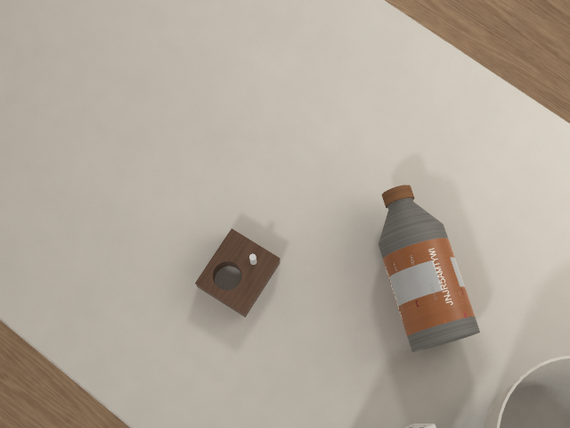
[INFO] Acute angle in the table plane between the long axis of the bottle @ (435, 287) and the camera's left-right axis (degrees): 75
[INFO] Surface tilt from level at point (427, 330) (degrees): 36
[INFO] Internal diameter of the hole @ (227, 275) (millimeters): 29
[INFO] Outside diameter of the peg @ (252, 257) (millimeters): 7
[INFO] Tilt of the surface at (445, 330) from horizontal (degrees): 8
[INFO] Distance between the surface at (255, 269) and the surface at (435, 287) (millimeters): 175
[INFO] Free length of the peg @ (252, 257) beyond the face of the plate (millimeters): 22
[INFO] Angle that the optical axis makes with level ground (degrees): 74
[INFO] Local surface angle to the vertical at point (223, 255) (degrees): 90
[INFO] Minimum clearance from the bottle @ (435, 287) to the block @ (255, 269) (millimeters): 98
